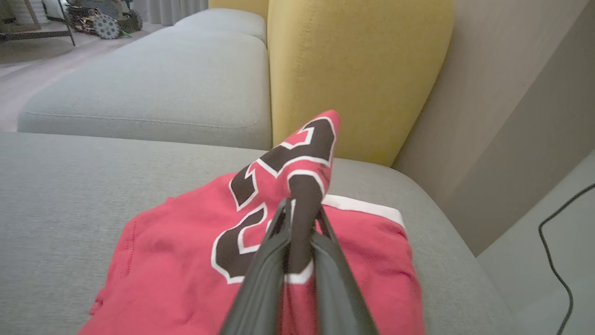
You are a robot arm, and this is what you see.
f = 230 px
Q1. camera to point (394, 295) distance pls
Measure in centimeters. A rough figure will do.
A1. 19 cm or so.

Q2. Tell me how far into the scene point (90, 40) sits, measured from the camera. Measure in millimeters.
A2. I'd say 1946 mm.

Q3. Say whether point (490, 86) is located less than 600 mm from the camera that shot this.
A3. yes

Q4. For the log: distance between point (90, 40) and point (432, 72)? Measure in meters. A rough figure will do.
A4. Around 2.82 m, point to point.

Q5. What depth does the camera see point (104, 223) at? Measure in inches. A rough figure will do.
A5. It's 9 in away.

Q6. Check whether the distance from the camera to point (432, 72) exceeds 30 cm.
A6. yes

